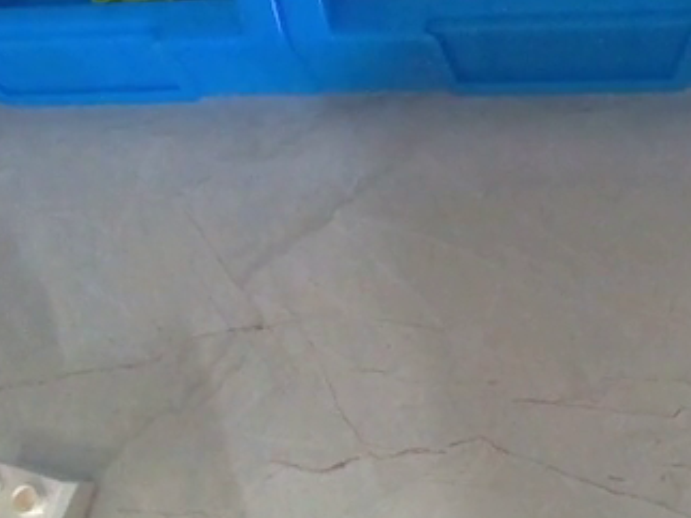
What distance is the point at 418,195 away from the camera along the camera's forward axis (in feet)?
0.932

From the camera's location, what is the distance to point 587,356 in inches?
9.95

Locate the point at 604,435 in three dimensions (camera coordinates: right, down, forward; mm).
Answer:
(78, 53, 244)

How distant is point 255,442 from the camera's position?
0.900ft

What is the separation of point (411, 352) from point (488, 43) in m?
0.096

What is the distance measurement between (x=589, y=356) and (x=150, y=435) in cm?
14.6

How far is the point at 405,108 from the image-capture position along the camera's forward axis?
0.295 meters

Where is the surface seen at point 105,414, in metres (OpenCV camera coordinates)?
(-0.079, 0.053, 0.292)

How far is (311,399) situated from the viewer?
273mm

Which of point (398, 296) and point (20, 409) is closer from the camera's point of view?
point (398, 296)

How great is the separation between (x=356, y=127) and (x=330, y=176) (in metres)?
0.020

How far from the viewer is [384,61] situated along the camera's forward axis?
25.4 centimetres

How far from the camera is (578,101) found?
0.913 ft

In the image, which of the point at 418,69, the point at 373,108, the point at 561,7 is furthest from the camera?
the point at 373,108

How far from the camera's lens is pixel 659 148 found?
266mm

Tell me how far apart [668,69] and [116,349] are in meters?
0.200

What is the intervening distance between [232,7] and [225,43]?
0.010m

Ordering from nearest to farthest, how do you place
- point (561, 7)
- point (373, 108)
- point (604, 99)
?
1. point (561, 7)
2. point (604, 99)
3. point (373, 108)

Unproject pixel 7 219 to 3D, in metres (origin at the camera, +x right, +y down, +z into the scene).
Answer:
(-0.120, -0.013, 0.325)

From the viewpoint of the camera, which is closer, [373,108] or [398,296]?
[398,296]

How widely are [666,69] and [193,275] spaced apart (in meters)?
0.167

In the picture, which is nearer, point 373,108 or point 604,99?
point 604,99

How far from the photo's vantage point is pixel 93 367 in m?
0.298
